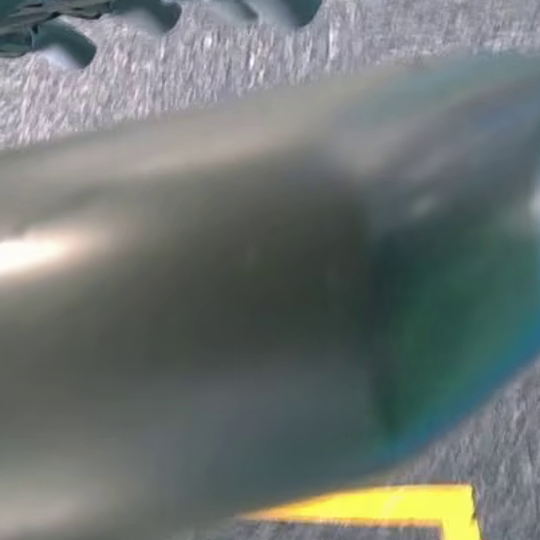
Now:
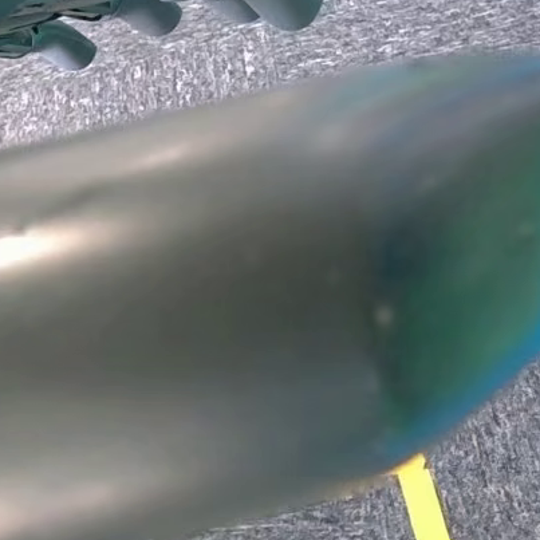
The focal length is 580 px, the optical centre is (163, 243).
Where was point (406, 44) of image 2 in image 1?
[519, 44]
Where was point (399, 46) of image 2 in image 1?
[511, 45]
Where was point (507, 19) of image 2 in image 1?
out of view
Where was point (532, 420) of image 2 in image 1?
out of view
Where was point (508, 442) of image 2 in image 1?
out of view
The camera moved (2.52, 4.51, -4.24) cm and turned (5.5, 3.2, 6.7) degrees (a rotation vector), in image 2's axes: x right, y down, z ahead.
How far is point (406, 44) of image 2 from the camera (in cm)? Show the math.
Same point in image 1: (519, 44)
Lens distortion: too large to triangulate
Depth ~ 65.3 cm
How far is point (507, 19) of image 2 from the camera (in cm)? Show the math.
Same point in image 1: out of view, so can't triangulate
Depth ~ 62.9 cm
